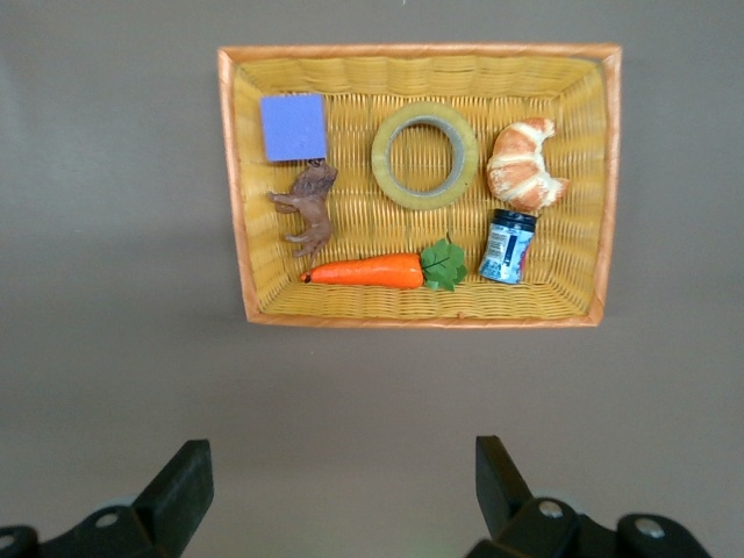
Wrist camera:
What's the forward offset of the blue labelled can at <513, 229> from the fingertips along the tool axis, in millimeters?
333 mm.
Forward distance along the tool axis, fingertips to the tape at <437, 115>, in millimeters?
334 mm.
Give the along-axis distance from the fingertip plane to the purple block at <293, 119>. (Unit: millimeters)
299 mm.
how far left or right do the fingers have to go to be in line with the croissant at <520, 180>
(Unit: millimeters)
Right by 167 mm.
Is the yellow wicker tray at <496, 84> at a distance of less than 200 mm from the tips of the gripper fingers? True or false?
False.
Give me the range from the camera to the croissant at <520, 180>. (Unit: millimeters)
473 mm.
in the cam frame, jaws up or down toward the purple block at <293, 119>
Up.
